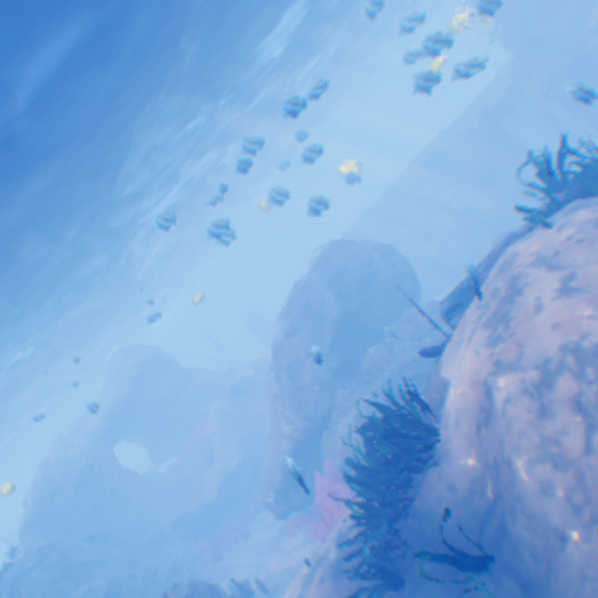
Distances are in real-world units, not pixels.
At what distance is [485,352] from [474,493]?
1.88 meters

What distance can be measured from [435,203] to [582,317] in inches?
1113

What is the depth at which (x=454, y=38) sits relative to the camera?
8499cm

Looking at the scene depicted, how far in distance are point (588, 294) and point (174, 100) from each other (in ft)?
54.3

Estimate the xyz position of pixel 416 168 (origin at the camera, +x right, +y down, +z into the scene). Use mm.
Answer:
(5551, -6417, 36852)

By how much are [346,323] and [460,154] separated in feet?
49.5

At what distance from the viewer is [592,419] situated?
8.01 m

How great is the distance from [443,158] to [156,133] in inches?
694

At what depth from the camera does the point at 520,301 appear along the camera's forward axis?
31.1ft

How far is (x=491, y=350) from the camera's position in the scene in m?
9.40

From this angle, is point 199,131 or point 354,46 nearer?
point 199,131

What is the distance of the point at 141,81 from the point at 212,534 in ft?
60.7

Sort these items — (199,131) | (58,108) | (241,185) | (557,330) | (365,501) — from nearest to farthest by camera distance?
(557,330) → (365,501) → (58,108) → (199,131) → (241,185)

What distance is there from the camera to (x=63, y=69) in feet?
47.8

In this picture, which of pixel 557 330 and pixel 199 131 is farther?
pixel 199 131

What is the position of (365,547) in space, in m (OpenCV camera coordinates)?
(0.94, 3.74, 9.98)

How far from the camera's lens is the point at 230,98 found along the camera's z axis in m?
27.3

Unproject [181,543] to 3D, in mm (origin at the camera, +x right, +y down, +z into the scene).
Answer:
(-4792, 9968, 25702)

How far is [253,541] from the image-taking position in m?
23.6

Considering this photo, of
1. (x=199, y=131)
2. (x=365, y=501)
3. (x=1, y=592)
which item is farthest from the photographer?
(x=199, y=131)

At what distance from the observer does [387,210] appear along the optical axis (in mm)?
38577

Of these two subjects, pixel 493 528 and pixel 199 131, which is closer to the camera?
pixel 493 528

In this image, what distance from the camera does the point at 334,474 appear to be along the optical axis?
17272 millimetres
